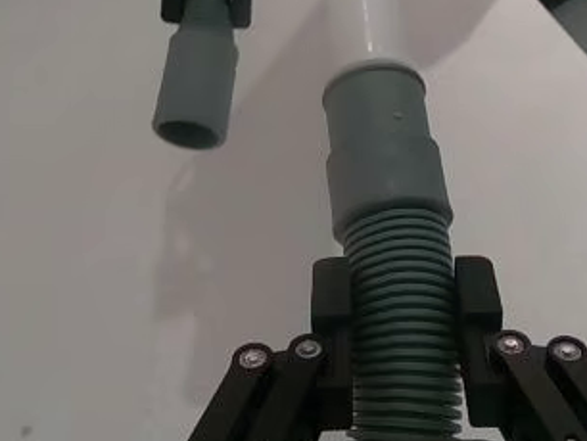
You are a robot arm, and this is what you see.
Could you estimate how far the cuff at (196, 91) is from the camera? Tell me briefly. 0.257m.
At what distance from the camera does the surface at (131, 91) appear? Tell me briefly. Roughly 0.531m from the viewpoint.
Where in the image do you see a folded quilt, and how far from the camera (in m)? There isn't a folded quilt in this view.
